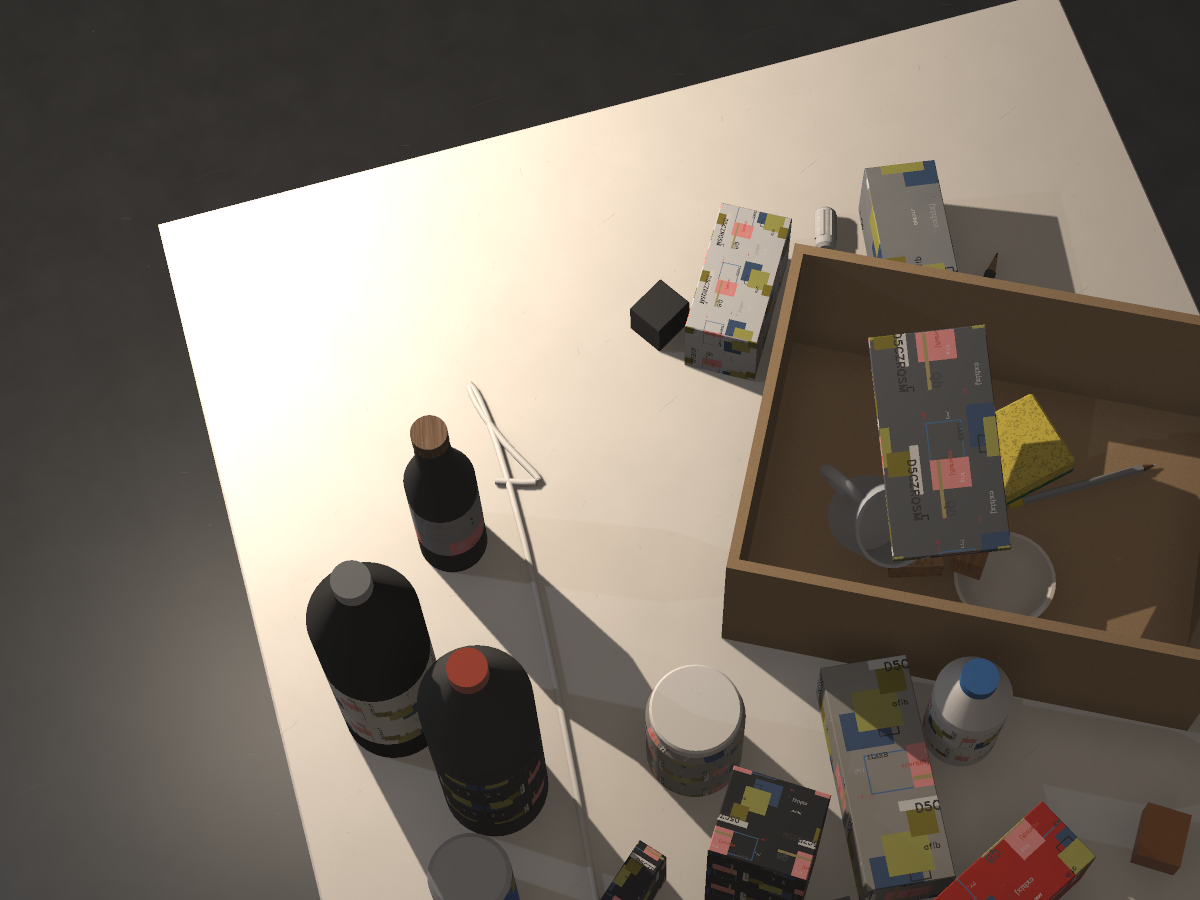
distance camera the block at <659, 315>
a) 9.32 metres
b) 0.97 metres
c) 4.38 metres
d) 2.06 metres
d)
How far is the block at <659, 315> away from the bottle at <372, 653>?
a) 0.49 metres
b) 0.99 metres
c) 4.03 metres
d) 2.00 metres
a)
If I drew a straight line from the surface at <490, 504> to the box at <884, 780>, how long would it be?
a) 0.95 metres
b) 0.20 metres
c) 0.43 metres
c)
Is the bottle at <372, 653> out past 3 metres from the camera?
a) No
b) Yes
a)
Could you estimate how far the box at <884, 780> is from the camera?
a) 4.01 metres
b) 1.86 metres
b)
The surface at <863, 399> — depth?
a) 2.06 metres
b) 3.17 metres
a)
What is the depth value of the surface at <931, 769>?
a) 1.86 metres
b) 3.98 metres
a)
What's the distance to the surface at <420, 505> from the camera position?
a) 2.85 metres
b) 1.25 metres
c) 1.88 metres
c)
